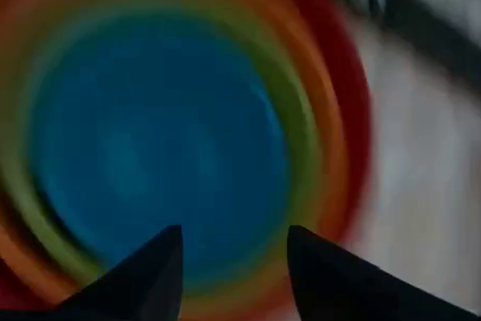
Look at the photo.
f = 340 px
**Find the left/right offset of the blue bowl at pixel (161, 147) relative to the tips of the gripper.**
Looks like 3.4 centimeters to the left.

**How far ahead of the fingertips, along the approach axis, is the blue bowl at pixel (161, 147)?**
Approximately 11.3 centimeters.

